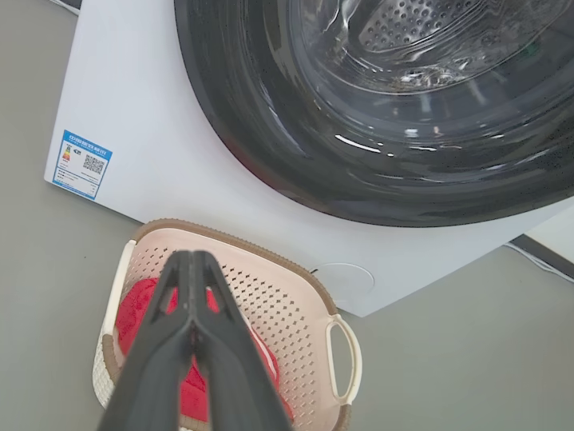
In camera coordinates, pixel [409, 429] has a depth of 69.8 cm.
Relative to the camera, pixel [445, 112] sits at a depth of 46.2 cm.
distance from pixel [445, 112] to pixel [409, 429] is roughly 51.7 cm
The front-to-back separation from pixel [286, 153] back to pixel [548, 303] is 72.4 cm.
